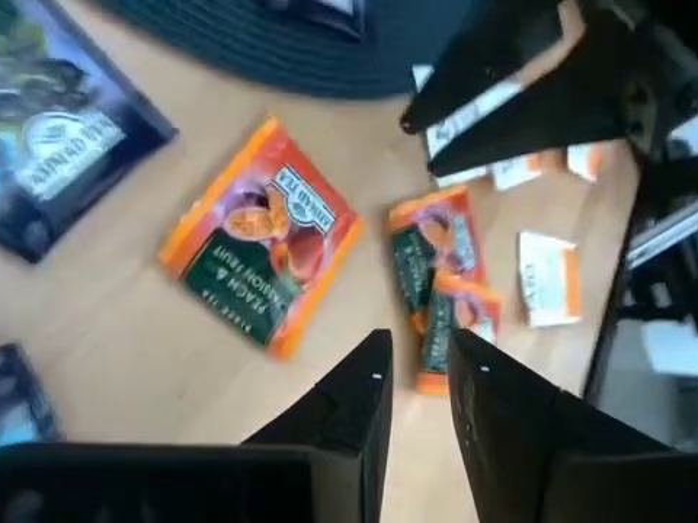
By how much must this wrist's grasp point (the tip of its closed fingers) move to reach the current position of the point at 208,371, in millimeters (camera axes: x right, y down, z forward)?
(-63, 19, 61)

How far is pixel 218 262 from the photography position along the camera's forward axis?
0.564 ft

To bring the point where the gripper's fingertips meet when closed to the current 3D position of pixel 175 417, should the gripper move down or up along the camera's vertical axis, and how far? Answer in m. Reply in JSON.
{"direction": "down", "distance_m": 0.033}

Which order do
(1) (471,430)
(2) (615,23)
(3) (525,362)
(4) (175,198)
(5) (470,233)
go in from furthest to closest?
(3) (525,362)
(5) (470,233)
(4) (175,198)
(2) (615,23)
(1) (471,430)

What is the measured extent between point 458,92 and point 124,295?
140 mm

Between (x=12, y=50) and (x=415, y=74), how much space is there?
0.593ft

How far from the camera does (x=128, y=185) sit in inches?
6.11

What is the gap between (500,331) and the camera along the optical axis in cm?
30.3

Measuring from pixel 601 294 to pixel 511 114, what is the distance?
329 mm

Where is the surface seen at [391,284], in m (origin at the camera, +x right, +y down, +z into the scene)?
(0.022, 0.011, 0.236)

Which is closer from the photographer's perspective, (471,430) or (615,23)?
(471,430)

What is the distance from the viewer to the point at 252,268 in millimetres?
180

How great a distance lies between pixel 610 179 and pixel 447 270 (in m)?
0.289

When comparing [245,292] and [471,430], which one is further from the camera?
[245,292]

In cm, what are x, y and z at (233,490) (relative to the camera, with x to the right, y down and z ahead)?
(-0.9, 1.7, 3.6)

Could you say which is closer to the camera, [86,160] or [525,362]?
[86,160]

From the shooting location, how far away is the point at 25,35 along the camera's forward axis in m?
0.136

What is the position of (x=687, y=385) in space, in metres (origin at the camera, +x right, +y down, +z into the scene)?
(2.210, 0.812, 2.976)

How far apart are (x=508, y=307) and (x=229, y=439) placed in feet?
0.675

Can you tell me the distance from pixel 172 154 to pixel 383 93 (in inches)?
4.57

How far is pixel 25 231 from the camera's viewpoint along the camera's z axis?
133mm

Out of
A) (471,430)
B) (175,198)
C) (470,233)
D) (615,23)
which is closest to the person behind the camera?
(471,430)

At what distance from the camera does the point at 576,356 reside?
0.380 meters

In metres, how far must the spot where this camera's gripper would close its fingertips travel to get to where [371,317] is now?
0.117

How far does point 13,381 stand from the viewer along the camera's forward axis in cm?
12.9

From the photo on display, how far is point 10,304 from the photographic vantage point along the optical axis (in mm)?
132

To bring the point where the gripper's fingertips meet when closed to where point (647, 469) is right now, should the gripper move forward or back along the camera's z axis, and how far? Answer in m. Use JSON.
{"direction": "back", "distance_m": 0.071}
